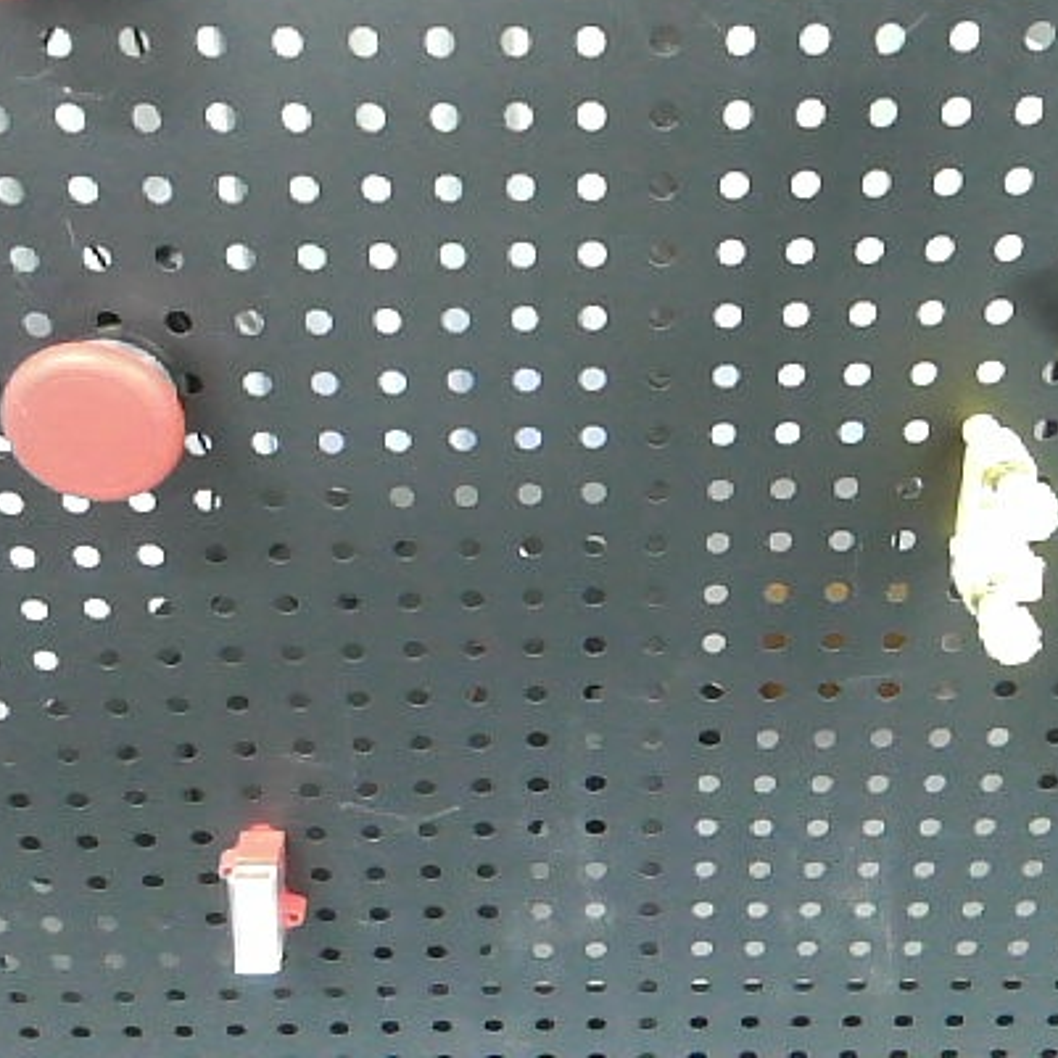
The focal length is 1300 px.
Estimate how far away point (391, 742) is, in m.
0.356
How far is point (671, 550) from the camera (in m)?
0.331
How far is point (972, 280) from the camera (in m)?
0.299
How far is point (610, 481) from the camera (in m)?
0.322
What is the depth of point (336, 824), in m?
0.368
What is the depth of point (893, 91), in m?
0.279
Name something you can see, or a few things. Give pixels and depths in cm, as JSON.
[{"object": "black perforated pegboard panel", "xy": [357, 455], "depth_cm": 31.5}]
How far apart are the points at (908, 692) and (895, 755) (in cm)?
2.2
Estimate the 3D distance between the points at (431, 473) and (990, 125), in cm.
15.3
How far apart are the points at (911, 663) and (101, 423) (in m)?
0.212
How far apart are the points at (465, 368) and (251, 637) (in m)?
0.096
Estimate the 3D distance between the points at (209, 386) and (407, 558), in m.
0.065
